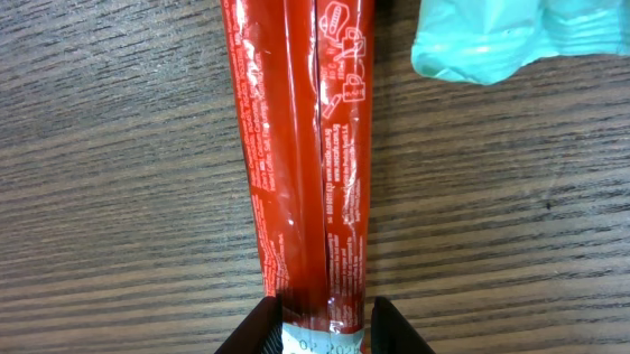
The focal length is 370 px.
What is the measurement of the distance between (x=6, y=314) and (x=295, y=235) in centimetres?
13.2

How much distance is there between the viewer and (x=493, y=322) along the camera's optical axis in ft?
0.333

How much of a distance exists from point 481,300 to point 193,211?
0.084 metres

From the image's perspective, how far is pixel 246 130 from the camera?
77mm

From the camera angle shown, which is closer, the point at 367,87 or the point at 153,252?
the point at 367,87

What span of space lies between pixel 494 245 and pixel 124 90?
10.0cm

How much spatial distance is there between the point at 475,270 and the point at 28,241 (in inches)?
5.43

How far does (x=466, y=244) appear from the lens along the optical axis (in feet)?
0.303

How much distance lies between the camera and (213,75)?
0.085 metres

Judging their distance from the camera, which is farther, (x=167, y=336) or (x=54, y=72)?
(x=167, y=336)

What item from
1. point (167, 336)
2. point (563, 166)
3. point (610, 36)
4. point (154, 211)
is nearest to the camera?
point (610, 36)

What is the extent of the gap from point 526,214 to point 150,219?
10.1cm

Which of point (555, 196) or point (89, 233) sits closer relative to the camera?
point (555, 196)

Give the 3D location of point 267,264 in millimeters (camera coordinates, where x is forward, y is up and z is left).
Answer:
(89, -21, 12)

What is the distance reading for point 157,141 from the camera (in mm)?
95

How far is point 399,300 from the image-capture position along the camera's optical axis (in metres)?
0.104

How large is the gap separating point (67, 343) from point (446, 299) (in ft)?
0.464

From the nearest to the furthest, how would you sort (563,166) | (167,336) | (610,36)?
(610,36) → (563,166) → (167,336)

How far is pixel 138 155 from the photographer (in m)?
0.098

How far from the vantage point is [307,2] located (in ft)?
0.207

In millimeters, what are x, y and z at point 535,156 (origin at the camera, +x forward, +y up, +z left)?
(80, 5, -49)

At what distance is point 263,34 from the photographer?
6.7cm

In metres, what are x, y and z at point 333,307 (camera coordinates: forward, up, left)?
(0.088, -0.032, -0.005)
